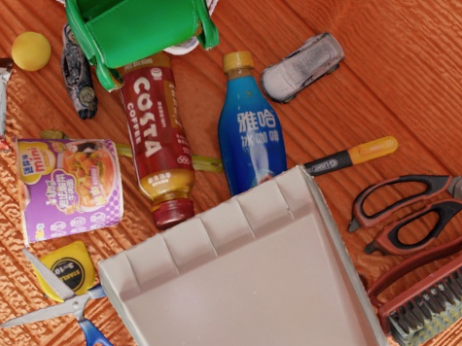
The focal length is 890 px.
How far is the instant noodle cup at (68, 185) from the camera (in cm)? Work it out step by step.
Edges: (20, 193), (122, 193)
True span parallel to the image plane ≈ 9.9 cm
Apparent span = 122 - 20 = 102 px
Depth = focal length × true span / apparent span = 890 × 9.9 / 102 = 86.4 cm
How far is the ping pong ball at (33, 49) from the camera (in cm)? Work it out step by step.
Edges: (10, 51), (51, 51)
True span parallel to the image plane ≈ 4.2 cm
Apparent span = 51 - 10 = 41 px
Depth = focal length × true span / apparent span = 890 × 4.2 / 41 = 91.2 cm
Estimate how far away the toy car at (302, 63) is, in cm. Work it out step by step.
Edges: (264, 93), (338, 42)
True span parallel to the image plane ≈ 9.1 cm
Apparent span = √((338 - 264)² + (93 - 42)²) = 90 px
Depth = focal length × true span / apparent span = 890 × 9.1 / 90 = 90.0 cm
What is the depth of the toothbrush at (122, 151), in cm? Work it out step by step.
Edges: (40, 134), (223, 167)
True span parallel to the image plane ≈ 19.0 cm
Apparent span = √((223 - 40)² + (167 - 134)²) = 186 px
Depth = focal length × true span / apparent span = 890 × 19.0 / 186 = 90.9 cm
